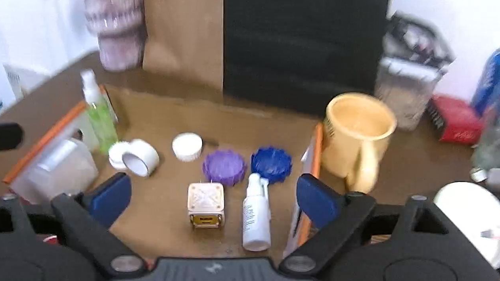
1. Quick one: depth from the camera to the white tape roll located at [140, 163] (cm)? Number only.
38.6
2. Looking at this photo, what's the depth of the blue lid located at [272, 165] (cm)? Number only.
36.8
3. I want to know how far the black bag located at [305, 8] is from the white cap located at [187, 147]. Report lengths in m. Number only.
0.261
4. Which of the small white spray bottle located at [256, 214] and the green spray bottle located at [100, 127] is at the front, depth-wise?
small white spray bottle
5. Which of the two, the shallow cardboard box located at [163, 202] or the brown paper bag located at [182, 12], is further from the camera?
brown paper bag
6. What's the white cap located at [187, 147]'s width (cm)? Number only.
4.3
